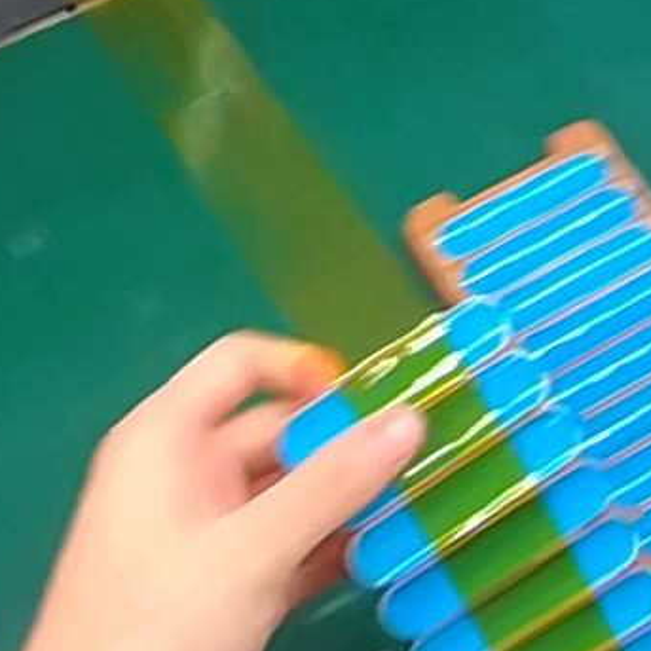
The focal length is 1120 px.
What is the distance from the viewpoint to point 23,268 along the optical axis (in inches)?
15.62

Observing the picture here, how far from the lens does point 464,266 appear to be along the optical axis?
1.180 ft

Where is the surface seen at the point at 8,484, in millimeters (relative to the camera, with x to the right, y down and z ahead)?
(-105, 53, 378)

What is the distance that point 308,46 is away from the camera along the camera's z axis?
420 mm

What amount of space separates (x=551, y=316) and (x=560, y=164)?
0.181ft

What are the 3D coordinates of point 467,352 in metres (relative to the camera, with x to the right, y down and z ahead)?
(0.034, 0.006, 0.267)

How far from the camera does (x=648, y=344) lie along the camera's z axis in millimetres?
342

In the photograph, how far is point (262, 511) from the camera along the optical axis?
23.8 centimetres

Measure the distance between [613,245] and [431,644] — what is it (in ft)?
0.50

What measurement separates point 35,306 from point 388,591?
19.0 cm

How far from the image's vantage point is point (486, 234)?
362mm

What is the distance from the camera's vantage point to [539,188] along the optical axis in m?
0.37

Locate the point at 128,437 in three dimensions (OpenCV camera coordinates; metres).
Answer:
(-0.043, 0.025, 0.249)

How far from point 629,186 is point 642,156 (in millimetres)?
45

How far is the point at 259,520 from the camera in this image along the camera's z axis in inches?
9.33

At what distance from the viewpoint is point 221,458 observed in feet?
0.87
